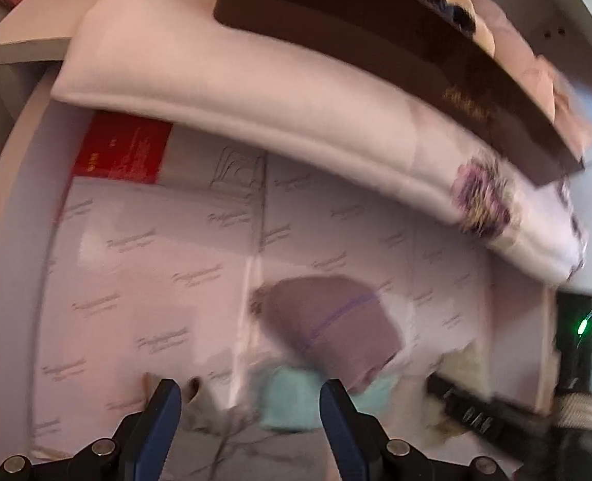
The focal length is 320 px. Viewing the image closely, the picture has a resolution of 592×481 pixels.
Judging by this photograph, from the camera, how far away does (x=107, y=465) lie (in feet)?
0.17

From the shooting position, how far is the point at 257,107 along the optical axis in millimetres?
117

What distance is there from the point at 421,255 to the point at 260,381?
0.19 meters

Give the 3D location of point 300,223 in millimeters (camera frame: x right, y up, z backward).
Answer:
(3, 13, -243)

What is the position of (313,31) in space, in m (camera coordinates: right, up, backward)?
(0.011, 0.095, -0.120)

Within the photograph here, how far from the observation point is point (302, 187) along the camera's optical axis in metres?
0.26

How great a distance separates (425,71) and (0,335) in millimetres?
249

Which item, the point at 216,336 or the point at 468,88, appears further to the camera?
the point at 216,336

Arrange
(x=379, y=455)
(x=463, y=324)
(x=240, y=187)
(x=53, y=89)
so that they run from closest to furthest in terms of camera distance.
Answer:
(x=379, y=455), (x=53, y=89), (x=240, y=187), (x=463, y=324)

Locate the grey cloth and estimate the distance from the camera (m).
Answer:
[251, 461], 0.147 m

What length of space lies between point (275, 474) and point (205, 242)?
15.6 cm

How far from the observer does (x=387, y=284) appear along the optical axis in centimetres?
26.2

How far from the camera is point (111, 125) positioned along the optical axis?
20.5cm

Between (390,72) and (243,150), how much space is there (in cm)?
13.8

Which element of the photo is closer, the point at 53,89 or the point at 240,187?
the point at 53,89

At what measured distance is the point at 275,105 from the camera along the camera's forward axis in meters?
0.12

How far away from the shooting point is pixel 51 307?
154 mm

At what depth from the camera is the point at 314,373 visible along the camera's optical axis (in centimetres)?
18.1
